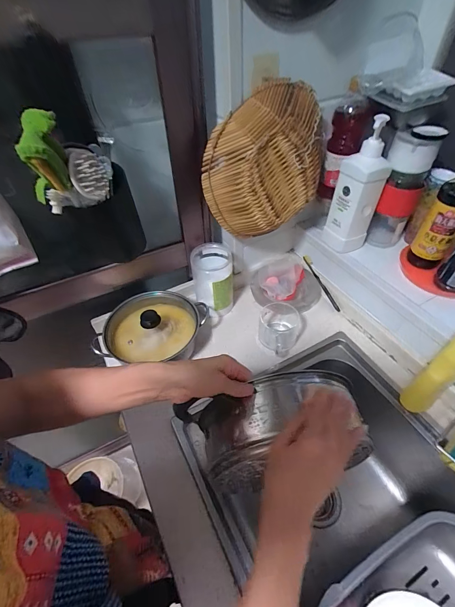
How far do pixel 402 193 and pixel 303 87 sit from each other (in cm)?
31.2

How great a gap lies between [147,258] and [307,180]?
0.407 metres

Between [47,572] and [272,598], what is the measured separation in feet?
0.629

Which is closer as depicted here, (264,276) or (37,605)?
(37,605)

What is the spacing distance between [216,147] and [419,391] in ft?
1.937

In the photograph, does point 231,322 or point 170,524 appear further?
point 231,322

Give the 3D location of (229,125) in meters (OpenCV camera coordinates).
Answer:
(0.004, -0.321, 0.543)

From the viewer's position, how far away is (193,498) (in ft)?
1.708

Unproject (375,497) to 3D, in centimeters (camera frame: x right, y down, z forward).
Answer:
(33.6, 43.9, 68.2)

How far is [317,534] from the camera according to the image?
63.5 cm

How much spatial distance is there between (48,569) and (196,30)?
0.704 meters

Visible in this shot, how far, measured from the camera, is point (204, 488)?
0.527 metres

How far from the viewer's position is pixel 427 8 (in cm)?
63.9

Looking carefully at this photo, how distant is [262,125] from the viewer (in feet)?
1.769

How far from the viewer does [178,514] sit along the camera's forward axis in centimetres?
50.9

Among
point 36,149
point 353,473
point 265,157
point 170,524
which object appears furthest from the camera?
point 353,473

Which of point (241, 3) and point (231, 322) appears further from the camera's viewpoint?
point (231, 322)

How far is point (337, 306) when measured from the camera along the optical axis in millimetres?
798

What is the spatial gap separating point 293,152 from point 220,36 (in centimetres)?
22.1

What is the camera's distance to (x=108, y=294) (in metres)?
0.761

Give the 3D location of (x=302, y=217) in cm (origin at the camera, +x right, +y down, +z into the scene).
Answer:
(21.1, -24.2, 85.2)

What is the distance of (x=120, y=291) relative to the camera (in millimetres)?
777

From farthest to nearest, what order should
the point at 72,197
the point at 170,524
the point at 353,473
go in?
the point at 353,473 → the point at 170,524 → the point at 72,197
